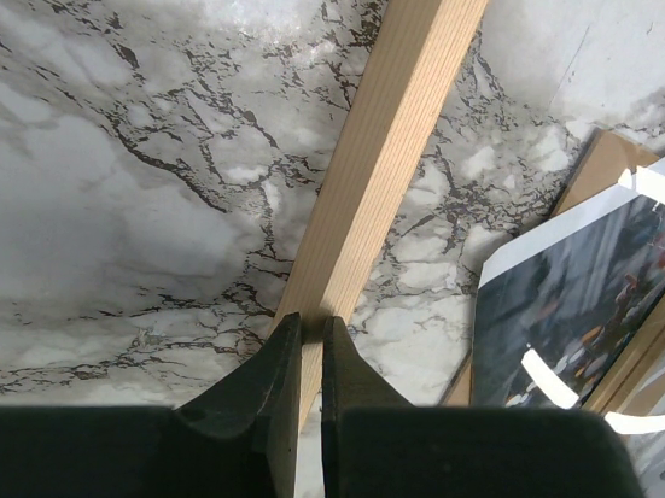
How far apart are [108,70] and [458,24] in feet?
0.275

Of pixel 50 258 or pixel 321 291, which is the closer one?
pixel 50 258

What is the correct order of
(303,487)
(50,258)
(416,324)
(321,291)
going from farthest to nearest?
(303,487) → (416,324) → (321,291) → (50,258)

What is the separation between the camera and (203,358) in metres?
0.157

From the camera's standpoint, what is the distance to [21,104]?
0.098 meters

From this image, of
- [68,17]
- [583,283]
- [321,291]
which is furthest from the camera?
[583,283]

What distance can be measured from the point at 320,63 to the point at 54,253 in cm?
8.3

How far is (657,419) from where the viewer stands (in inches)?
22.18

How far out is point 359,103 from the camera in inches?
5.33

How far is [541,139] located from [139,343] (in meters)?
0.166

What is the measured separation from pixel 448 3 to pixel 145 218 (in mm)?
93

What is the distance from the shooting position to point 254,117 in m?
0.125

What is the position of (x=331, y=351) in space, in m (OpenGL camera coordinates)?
(0.000, -0.024, -0.111)

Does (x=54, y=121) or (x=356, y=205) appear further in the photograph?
(x=356, y=205)

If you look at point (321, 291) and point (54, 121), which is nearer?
point (54, 121)

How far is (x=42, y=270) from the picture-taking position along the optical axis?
11.7 cm

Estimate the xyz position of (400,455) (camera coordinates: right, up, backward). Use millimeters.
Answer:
(5, -14, -32)

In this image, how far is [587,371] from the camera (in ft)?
1.130

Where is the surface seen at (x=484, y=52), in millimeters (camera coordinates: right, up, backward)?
(49, 63, -153)

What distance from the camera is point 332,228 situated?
142mm

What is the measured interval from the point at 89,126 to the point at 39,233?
2.9 centimetres

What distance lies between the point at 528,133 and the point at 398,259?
70 mm

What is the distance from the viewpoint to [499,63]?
0.158 m
